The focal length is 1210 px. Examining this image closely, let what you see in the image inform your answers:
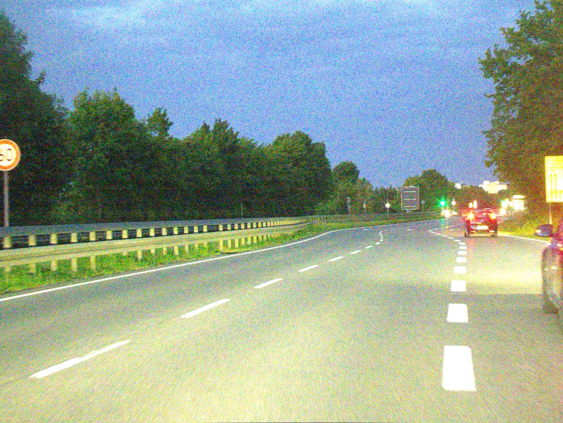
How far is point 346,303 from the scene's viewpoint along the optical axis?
1863 centimetres

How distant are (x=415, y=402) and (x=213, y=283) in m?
14.0

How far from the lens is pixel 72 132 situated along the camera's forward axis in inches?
2785

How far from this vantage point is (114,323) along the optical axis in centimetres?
1567

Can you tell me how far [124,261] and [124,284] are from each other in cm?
604

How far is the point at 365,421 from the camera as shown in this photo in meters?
8.59

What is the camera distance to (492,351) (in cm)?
1259

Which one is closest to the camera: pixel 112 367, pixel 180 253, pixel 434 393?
pixel 434 393

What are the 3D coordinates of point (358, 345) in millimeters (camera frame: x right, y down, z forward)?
(839, 1453, 13205)

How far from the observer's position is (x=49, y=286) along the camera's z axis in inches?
892

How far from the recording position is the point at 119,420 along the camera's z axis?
867cm

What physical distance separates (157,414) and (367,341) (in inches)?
204

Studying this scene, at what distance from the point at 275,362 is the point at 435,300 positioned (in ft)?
26.6

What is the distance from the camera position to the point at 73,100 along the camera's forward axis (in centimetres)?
7146

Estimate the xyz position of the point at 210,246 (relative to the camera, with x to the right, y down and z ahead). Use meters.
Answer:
(-2.24, 1.11, 37.99)

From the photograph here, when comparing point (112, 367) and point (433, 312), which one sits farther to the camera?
point (433, 312)

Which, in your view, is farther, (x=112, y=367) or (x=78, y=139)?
(x=78, y=139)

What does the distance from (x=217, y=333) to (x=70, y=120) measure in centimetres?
5913

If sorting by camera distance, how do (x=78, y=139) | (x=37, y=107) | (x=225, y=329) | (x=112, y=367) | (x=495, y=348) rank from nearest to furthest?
(x=112, y=367) → (x=495, y=348) → (x=225, y=329) → (x=37, y=107) → (x=78, y=139)

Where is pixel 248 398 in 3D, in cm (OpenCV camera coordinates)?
(-26, 146, 951)

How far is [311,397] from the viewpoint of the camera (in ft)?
31.2

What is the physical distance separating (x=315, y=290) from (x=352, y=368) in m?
10.5

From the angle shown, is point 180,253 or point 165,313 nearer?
point 165,313
